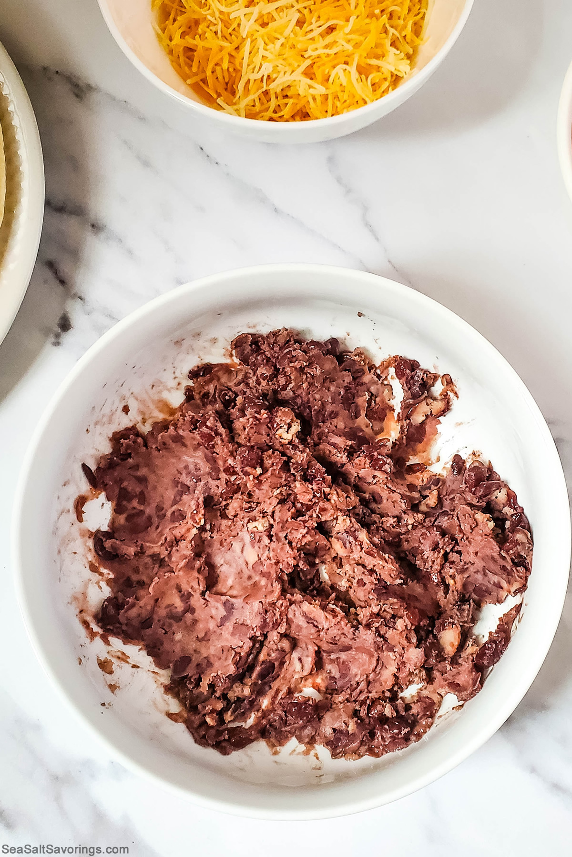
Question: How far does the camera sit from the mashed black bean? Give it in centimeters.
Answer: roughly 32.5 cm

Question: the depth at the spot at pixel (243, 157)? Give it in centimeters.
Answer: roughly 34.0 cm

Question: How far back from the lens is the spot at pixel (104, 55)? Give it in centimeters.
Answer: roughly 34.0 cm

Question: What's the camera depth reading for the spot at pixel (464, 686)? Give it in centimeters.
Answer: roughly 30.9 cm

